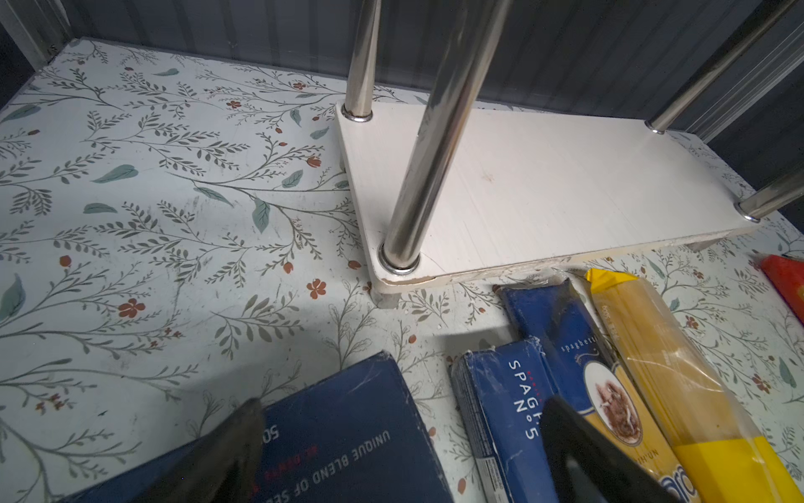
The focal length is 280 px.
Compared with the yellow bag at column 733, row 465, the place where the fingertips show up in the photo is higher.
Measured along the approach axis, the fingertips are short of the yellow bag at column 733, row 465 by 54 mm.
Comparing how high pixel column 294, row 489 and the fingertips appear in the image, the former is lower.
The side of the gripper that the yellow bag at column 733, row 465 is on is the right.
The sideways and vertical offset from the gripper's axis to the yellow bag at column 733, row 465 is 245 mm to the right and 136 mm down.
